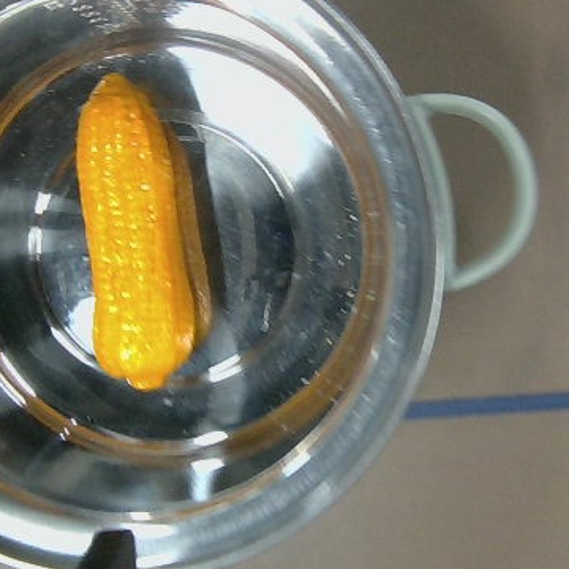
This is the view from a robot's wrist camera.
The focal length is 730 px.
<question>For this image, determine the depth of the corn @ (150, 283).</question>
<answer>From the viewpoint of this photo, the corn @ (150, 283) is 314 mm away.</answer>
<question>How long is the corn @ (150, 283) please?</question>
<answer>The longest measurement of the corn @ (150, 283) is around 133 mm.</answer>
